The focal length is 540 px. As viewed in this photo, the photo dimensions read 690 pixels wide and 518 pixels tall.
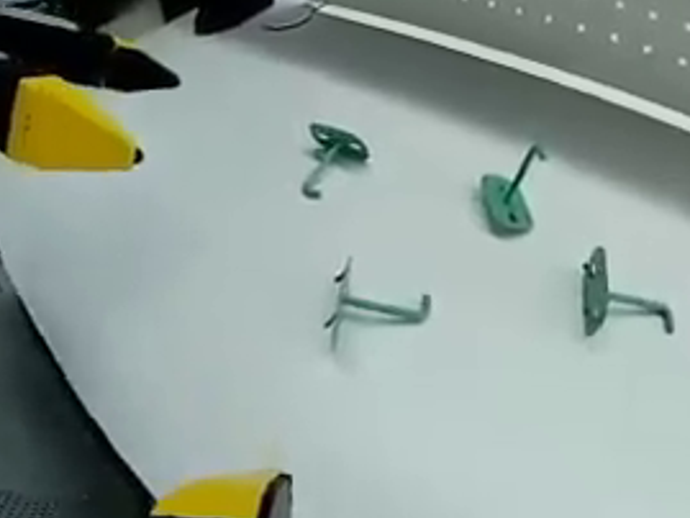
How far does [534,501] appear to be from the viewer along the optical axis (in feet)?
0.592

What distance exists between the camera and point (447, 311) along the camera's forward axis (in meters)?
0.248

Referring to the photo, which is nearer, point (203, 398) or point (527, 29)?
point (203, 398)

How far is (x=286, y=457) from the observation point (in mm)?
215

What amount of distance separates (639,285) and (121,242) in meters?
0.302

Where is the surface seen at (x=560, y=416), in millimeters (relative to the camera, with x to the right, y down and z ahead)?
(84, 66, 201)

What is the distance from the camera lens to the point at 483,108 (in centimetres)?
35.7

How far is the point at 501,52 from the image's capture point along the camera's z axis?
394 mm

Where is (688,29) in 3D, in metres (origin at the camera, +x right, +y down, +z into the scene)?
(0.206, -0.146, 0.265)

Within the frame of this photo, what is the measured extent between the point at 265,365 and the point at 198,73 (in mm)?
333

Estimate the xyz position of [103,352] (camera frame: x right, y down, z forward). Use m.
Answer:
(-0.133, 0.050, 0.270)

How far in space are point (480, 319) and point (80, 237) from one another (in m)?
0.269

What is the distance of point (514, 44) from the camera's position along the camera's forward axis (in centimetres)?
37.9

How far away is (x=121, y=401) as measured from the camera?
0.248 meters

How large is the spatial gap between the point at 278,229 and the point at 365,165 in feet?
0.231

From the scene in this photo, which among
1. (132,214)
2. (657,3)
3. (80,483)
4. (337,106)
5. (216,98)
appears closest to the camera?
(80,483)

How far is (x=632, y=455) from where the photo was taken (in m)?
0.181

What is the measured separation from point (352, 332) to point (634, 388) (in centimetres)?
12.9

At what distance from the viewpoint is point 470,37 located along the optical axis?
406 millimetres

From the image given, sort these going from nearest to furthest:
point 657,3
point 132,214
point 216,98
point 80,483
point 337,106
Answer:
point 80,483, point 657,3, point 132,214, point 337,106, point 216,98

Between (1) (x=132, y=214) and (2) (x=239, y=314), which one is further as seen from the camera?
(1) (x=132, y=214)

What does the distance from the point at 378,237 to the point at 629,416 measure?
0.514 ft

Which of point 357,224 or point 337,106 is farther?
point 337,106
